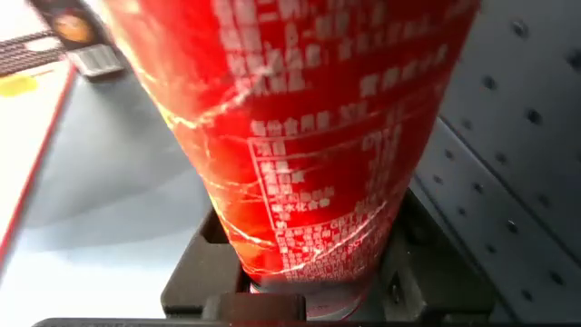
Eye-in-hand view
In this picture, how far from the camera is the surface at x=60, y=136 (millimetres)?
284 millimetres
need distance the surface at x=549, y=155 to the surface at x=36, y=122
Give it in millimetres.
410 millimetres
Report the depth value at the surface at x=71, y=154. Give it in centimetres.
27 centimetres
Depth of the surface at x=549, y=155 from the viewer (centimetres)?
12 centimetres
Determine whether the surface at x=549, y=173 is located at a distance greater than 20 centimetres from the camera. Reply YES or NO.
NO
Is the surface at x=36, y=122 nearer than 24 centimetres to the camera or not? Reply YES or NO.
NO
